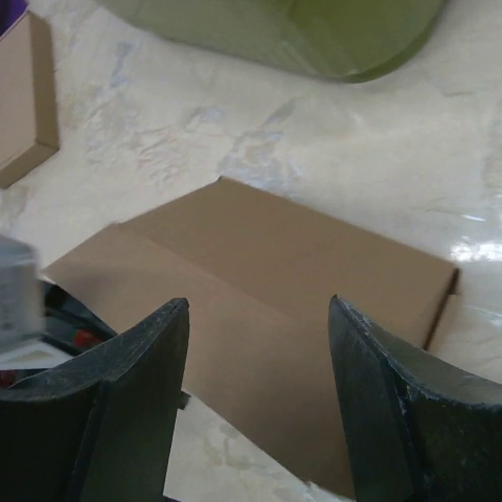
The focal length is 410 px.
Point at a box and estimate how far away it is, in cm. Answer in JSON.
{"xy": [18, 130], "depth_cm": 50.7}
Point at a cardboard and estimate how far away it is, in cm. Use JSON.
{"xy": [257, 261], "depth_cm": 23.2}
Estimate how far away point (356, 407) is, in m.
0.107
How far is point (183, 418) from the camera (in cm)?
35.7
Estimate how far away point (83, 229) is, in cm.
46.3
